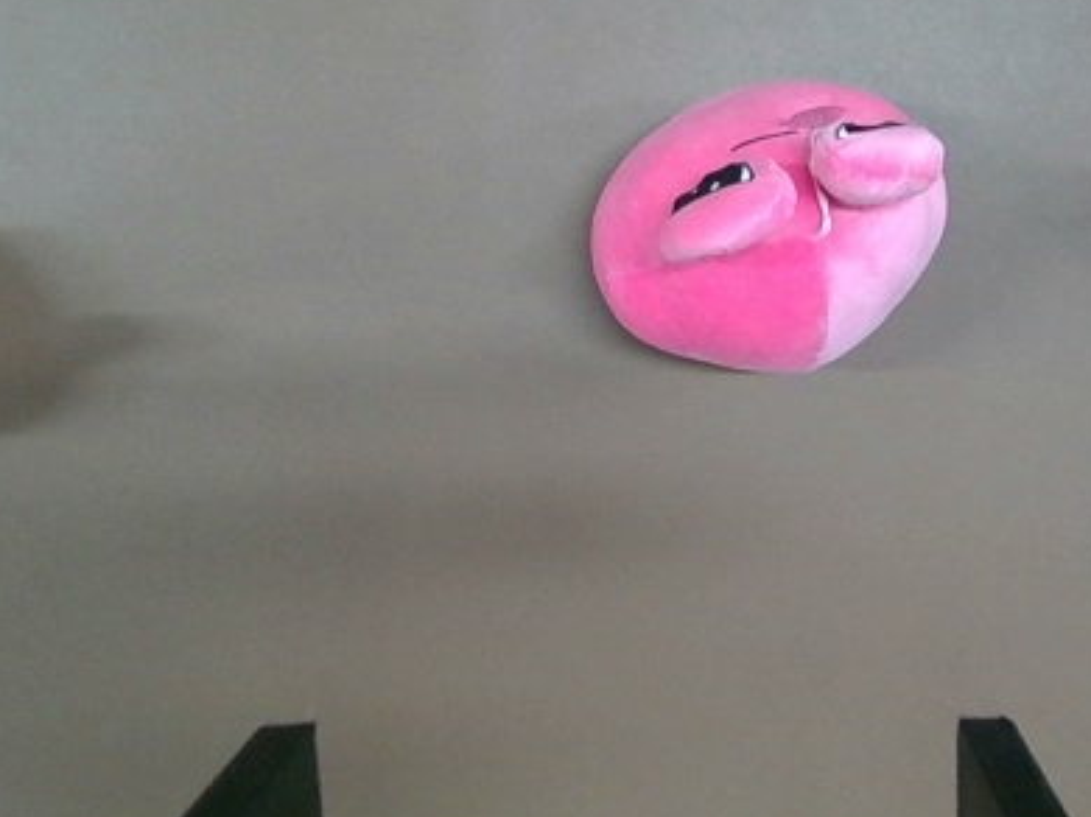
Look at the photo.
I'm about to grab the pink toy @ 765,228. How wide is it? No need to be exact. Roughly 18 cm.
What is the depth value of the pink toy @ 765,228? No need to be exact. Roughly 47 cm.
